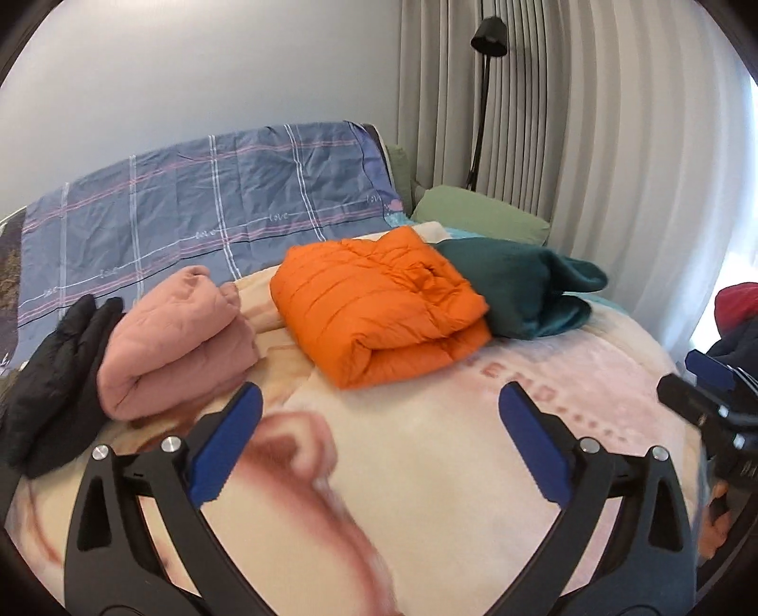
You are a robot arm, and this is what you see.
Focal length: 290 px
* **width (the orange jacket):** 0.234 meters
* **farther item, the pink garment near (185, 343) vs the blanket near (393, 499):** the pink garment
